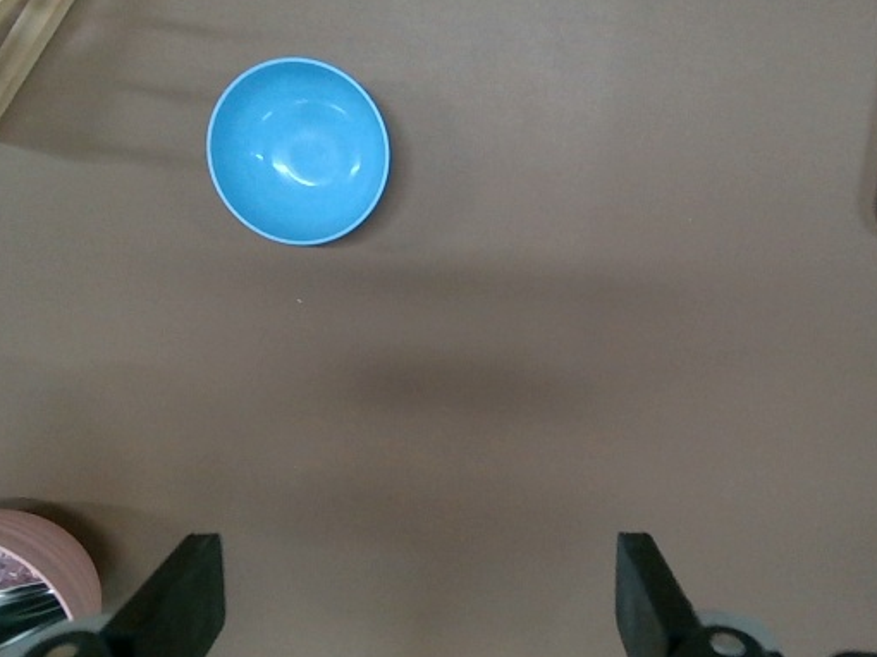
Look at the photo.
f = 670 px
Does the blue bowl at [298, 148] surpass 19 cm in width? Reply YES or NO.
NO
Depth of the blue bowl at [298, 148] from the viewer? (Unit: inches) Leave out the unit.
20.8
